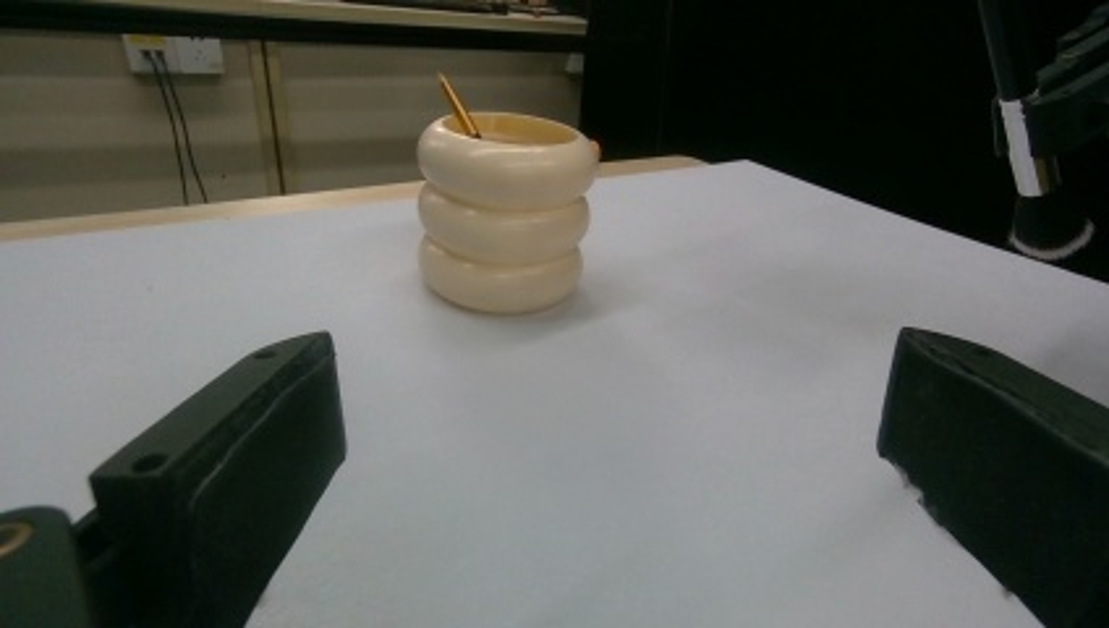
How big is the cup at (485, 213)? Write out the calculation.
Actual size ≈ 9.5 cm
Edge pixels: (419, 213), (587, 213)
Apparent size = 587 - 419 = 168 px
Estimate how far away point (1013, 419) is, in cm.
6.2
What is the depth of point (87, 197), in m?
1.191
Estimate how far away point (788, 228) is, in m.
0.525
